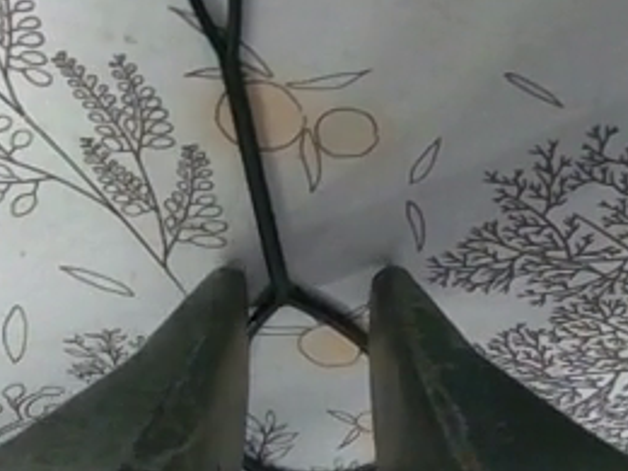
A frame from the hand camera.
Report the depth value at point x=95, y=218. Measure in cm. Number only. 14.0
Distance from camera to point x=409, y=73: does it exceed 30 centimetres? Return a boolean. False
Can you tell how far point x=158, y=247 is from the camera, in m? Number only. 0.144
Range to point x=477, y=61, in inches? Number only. 4.8
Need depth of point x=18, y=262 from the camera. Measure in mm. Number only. 145
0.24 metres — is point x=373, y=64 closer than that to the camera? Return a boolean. True
